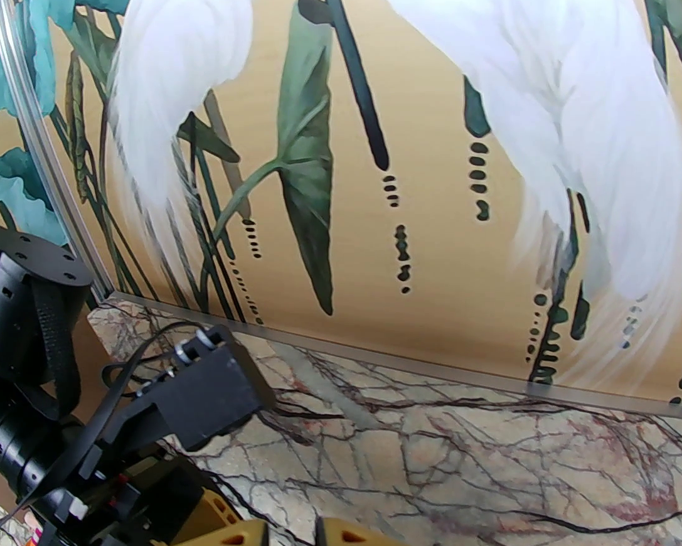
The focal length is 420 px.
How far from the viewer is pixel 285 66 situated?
35.9 centimetres

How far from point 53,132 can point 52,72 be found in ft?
0.399

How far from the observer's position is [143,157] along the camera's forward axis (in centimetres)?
51.1

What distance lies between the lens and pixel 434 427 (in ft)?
1.306

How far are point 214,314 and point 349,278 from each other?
0.267m

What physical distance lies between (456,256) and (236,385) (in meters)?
0.290

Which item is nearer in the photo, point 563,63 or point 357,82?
point 563,63

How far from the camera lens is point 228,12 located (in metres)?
0.343

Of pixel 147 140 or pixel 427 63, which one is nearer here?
pixel 427 63

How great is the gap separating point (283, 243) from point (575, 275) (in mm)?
324

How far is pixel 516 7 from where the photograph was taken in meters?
0.245

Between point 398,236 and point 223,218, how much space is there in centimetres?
22.6

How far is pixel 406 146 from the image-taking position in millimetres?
359

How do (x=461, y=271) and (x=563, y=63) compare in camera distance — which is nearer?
(x=563, y=63)

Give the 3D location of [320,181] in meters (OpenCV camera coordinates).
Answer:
(-0.020, -0.092, 0.419)

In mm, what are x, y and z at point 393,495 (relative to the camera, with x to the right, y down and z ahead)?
(52, 200, 341)

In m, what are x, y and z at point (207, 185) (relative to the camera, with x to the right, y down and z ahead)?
(-0.160, -0.108, 0.489)

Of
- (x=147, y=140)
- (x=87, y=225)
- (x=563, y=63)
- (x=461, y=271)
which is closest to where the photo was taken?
(x=563, y=63)

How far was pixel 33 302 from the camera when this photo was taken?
143mm

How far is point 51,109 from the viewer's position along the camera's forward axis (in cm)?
54.1

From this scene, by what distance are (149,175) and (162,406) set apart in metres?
0.457

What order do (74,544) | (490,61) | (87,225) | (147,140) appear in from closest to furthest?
(74,544), (490,61), (147,140), (87,225)

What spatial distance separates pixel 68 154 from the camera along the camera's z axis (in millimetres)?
588
